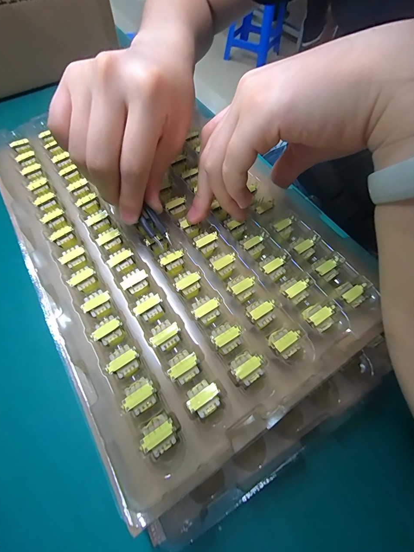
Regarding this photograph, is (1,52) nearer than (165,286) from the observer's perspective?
No

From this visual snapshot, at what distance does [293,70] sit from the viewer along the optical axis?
0.381 ft

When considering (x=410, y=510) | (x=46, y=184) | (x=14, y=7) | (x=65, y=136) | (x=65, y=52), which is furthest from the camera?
(x=65, y=52)

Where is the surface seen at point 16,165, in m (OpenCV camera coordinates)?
(-0.183, -0.107, 0.232)

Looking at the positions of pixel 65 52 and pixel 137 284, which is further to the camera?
pixel 65 52

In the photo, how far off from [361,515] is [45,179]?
0.35 metres

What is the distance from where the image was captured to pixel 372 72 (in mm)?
106

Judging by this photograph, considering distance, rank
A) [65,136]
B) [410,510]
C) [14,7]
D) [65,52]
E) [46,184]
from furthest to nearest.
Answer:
[65,52] > [14,7] > [46,184] > [410,510] > [65,136]

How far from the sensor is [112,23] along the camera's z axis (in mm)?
376

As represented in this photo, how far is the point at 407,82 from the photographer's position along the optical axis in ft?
0.34

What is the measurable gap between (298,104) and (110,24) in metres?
0.45

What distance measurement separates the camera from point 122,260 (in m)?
0.19

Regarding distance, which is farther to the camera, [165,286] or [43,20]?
[43,20]

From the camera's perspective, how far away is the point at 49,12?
1.059ft

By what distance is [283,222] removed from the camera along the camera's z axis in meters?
0.21

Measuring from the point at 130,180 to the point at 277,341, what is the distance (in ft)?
0.45

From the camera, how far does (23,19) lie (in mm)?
315

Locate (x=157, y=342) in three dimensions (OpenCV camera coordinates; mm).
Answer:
(-32, 42, 165)

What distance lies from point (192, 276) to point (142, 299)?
0.04 metres

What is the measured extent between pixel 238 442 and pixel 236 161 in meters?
0.16

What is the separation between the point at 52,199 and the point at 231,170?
0.17m

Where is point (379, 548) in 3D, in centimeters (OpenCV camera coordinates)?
(10.2, 16.2, 16.7)

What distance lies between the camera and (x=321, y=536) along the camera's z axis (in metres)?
0.17
